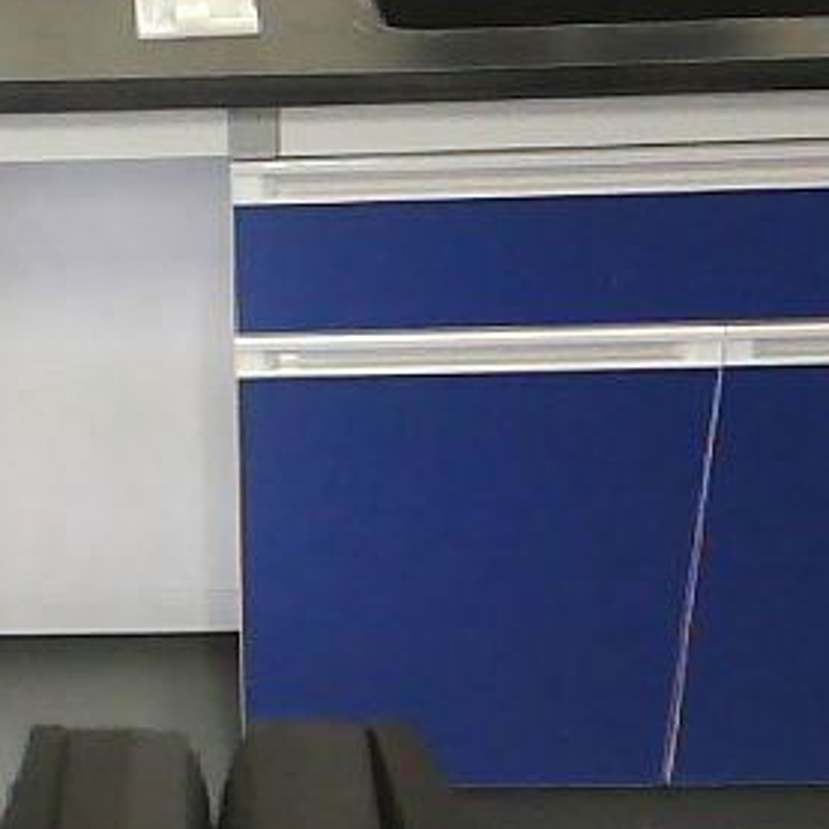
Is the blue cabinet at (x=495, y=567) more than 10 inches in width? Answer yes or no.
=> Yes
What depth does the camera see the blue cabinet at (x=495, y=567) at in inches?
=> About 50.0 inches
